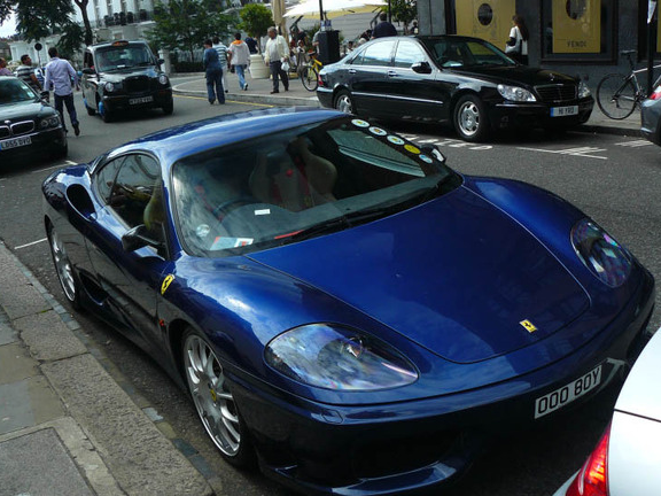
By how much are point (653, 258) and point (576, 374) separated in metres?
3.07

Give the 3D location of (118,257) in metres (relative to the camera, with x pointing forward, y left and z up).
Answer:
(4.49, 1.16, -0.05)

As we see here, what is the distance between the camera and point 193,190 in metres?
4.08

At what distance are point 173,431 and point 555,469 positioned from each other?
1827 mm

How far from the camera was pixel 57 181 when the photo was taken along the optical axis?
5.87 meters

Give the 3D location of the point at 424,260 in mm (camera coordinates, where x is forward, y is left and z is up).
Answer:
(3442, -392, -51)

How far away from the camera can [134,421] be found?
12.9 feet

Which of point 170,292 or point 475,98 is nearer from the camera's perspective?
point 170,292

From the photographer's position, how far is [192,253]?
3816mm

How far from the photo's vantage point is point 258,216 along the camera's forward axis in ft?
12.9

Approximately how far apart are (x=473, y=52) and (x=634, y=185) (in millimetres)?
5341

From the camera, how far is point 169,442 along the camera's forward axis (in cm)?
368

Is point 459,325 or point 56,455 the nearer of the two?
point 459,325

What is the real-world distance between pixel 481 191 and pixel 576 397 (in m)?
1.51

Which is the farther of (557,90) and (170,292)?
(557,90)

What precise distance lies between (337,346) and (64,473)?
135 cm

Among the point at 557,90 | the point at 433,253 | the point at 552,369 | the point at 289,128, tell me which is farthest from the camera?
the point at 557,90

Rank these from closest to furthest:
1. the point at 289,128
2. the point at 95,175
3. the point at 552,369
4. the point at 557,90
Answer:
the point at 552,369 < the point at 289,128 < the point at 95,175 < the point at 557,90

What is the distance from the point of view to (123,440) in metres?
3.74

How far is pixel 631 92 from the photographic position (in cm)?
1343

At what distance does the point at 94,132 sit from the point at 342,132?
14.5 m

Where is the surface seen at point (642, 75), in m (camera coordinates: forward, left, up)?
(15.43, -5.86, 3.25)

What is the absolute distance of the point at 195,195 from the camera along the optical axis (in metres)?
4.06
